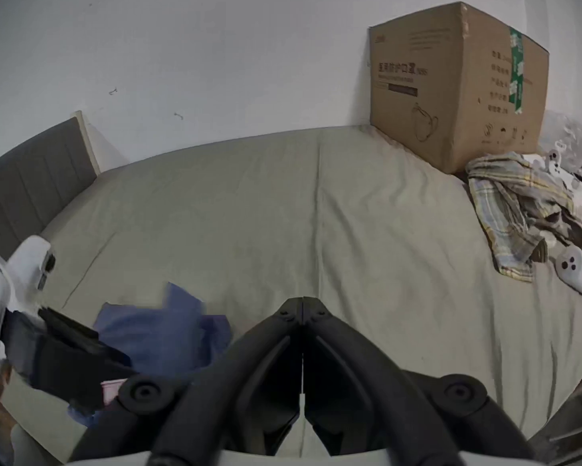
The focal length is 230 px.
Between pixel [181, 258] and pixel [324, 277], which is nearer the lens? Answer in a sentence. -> Between pixel [181, 258] and pixel [324, 277], the nearer to the camera turns out to be pixel [324, 277].
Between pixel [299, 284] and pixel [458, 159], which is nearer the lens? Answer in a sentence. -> Between pixel [299, 284] and pixel [458, 159], the nearer to the camera turns out to be pixel [299, 284].
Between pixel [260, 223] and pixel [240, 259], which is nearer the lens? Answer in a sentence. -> Between pixel [260, 223] and pixel [240, 259], the nearer to the camera turns out to be pixel [240, 259].
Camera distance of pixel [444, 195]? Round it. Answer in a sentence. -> Measured from the camera, pixel [444, 195] is 45 cm away.
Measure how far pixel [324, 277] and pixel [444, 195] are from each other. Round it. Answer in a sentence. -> The estimated distance from pixel [444, 195] to pixel [324, 277] is 36 cm.
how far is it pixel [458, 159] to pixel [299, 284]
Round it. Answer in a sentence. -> The Euclidean distance from pixel [458, 159] to pixel [299, 284] measures 57 cm.
